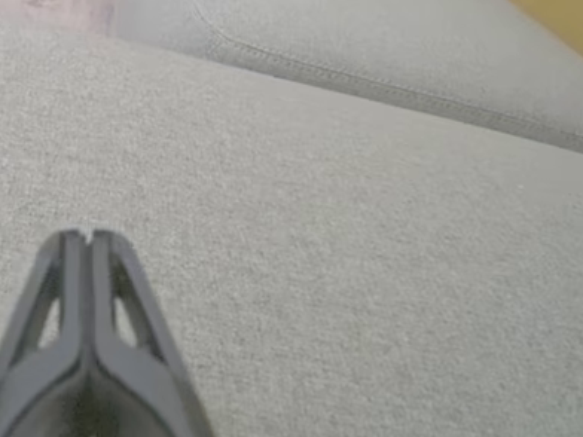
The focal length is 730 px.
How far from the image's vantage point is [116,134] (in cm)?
31.6

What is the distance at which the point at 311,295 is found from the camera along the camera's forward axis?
0.896 feet

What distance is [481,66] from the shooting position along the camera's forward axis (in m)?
0.773

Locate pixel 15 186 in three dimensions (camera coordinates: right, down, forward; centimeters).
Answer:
(-10.1, -1.2, 25.5)

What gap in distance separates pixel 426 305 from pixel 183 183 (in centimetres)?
10.3

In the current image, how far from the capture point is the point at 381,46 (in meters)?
0.725

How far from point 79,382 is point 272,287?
0.631 ft

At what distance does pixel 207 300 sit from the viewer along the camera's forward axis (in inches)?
9.75

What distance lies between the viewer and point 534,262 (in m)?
0.357

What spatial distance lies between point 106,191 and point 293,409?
0.109 m

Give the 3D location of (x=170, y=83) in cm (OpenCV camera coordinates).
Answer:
(-6.5, -7.4, 39.3)

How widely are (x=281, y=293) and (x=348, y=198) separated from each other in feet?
0.287

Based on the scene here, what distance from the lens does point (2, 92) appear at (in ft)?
1.027

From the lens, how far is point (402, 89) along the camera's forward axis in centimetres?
69.9

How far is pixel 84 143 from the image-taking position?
29.9 cm

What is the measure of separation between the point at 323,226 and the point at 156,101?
0.113m

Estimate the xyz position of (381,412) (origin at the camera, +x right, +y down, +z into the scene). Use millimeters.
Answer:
(26, 60, 242)
